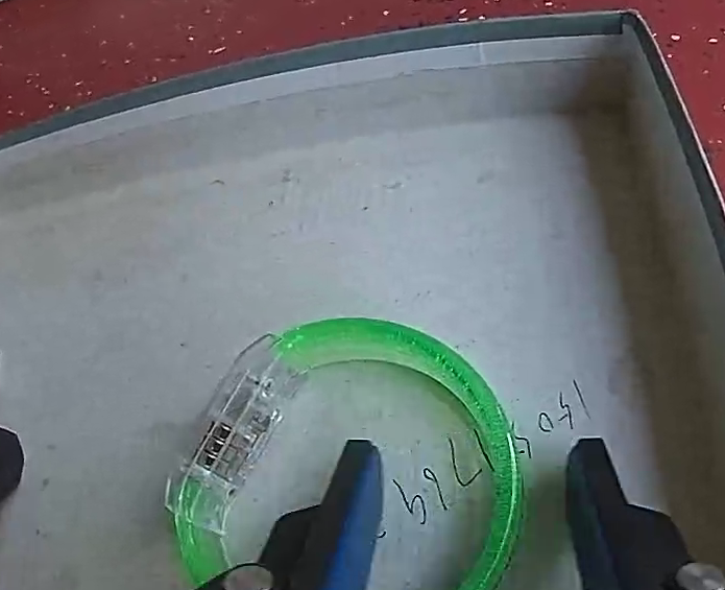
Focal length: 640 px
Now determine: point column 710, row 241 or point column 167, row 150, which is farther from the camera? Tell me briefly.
The more distant is point column 167, row 150.
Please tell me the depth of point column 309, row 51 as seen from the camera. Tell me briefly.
Around 17.4 centimeters.
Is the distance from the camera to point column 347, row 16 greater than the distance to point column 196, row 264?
yes
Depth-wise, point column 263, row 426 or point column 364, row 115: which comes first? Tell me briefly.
The nearer one is point column 263, row 426.
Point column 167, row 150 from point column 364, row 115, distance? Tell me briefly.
That's roughly 6.7 centimeters.
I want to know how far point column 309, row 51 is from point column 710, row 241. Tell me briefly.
12.0 centimeters or so.
